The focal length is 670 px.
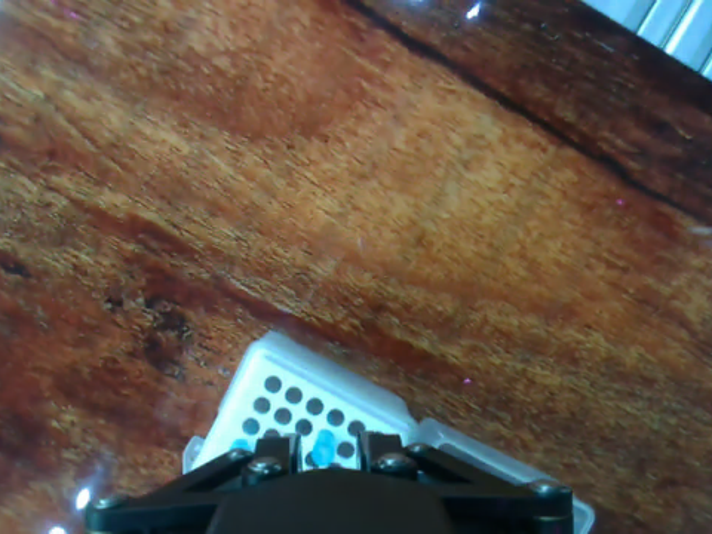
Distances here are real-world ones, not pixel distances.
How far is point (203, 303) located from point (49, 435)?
0.108 m

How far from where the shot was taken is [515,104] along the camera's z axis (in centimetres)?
34.9

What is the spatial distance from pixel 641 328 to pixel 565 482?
9.0cm

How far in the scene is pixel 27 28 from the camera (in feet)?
1.136

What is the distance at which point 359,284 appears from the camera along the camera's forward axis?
1.156 ft

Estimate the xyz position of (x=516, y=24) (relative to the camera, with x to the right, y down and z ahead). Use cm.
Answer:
(8.3, -12.5, 34.8)

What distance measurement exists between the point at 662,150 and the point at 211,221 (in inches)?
9.32

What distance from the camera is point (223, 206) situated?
35.1 cm

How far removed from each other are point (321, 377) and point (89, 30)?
0.712 ft

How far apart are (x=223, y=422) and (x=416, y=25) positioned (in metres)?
0.219

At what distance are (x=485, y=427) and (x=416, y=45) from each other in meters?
0.203

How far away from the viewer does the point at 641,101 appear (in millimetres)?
349

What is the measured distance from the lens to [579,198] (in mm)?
351

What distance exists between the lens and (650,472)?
35.7 centimetres

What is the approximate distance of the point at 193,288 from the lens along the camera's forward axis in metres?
0.352

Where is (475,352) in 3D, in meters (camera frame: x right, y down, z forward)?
(0.063, 0.045, 0.354)

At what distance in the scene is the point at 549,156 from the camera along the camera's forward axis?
35.0cm

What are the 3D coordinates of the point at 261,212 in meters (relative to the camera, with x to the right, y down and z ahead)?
(-0.050, -0.028, 0.351)
